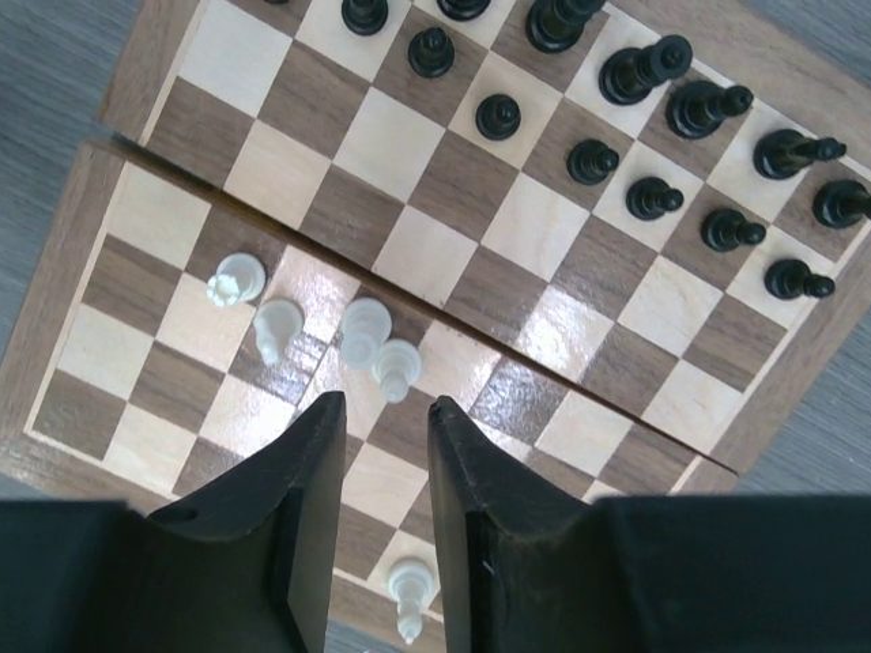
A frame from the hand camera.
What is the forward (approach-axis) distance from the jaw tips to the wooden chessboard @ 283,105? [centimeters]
Something like 11.2 cm.
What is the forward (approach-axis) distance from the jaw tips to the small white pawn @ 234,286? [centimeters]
Something like 5.5 cm.
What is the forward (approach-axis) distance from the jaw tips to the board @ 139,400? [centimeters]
Something like 4.8 cm.
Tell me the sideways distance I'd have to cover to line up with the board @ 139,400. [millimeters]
98 mm left, roughly.
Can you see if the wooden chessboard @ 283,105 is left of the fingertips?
Yes.
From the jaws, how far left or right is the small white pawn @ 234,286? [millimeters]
Around 49 mm left.
